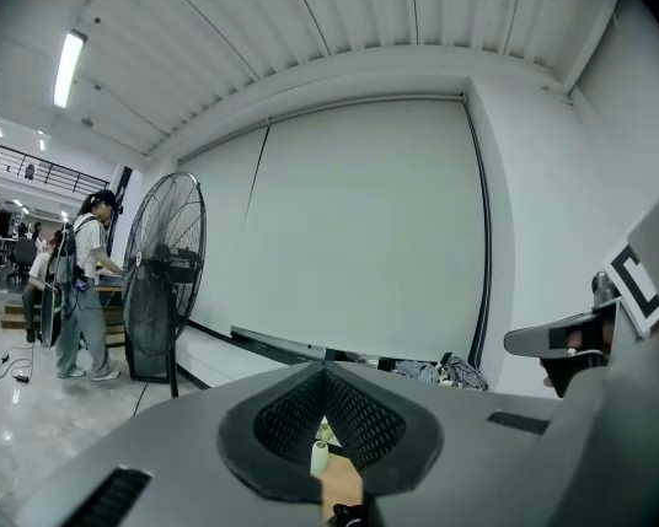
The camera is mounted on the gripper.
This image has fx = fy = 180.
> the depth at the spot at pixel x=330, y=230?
~4.0 feet
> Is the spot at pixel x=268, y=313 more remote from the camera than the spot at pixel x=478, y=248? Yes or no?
yes
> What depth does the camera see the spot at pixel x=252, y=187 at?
~4.9 feet
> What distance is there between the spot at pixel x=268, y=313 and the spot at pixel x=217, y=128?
~7.0 feet
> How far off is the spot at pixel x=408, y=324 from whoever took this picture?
~3.3 feet
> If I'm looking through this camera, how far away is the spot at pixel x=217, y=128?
~5.5 feet
